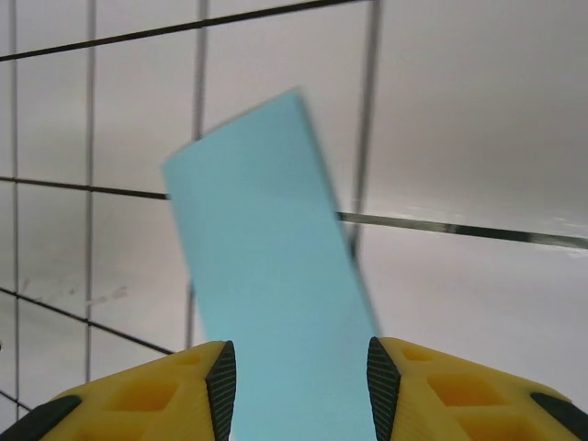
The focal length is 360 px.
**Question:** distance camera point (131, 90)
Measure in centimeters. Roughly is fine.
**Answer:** 23 centimeters

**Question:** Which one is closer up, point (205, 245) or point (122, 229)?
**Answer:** point (205, 245)

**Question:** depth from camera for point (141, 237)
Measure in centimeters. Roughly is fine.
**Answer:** 24 centimeters

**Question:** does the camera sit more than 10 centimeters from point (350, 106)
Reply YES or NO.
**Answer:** YES

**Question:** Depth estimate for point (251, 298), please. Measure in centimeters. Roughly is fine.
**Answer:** 20 centimeters

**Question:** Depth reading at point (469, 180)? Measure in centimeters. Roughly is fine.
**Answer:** 15 centimeters

